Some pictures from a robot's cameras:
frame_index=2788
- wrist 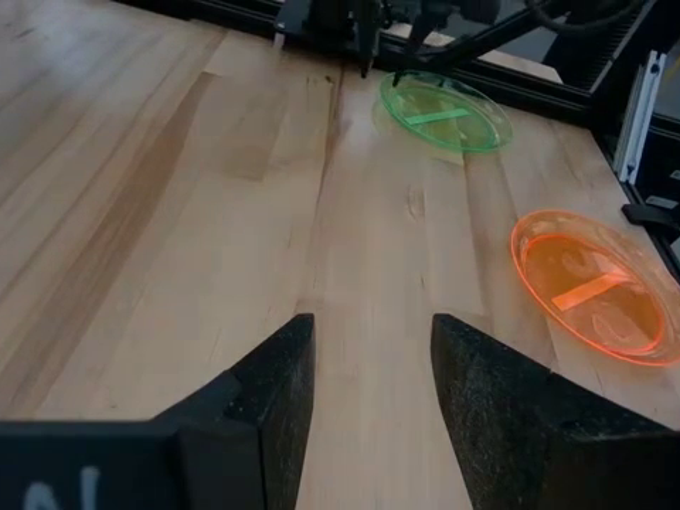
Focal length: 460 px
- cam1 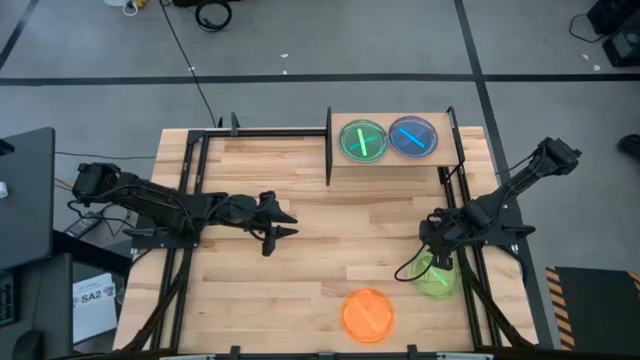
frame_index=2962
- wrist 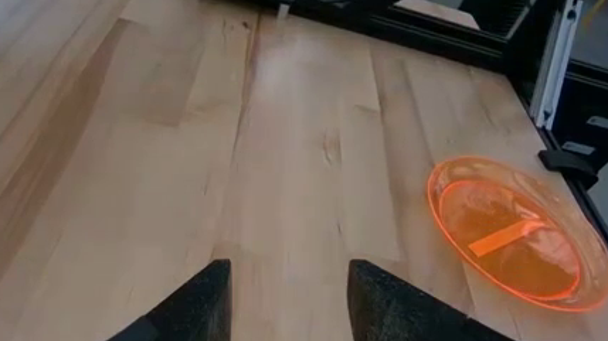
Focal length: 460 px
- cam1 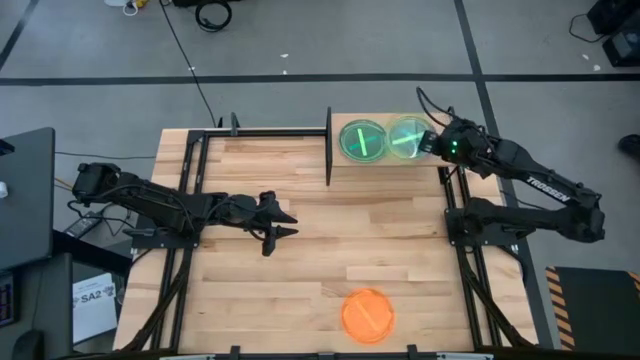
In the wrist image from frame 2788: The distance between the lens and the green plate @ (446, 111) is 53 cm.
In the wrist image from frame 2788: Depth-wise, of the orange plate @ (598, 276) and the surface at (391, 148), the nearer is the orange plate @ (598, 276).
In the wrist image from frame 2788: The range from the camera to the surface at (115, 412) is 23 cm.
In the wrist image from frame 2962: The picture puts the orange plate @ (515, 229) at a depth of 40 cm.
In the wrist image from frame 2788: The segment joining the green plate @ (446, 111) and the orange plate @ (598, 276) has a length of 25 cm.
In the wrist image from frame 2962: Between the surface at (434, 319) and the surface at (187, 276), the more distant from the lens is the surface at (187, 276).
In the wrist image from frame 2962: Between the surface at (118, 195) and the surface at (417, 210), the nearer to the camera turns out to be the surface at (118, 195).
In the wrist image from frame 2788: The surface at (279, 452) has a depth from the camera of 7 cm.
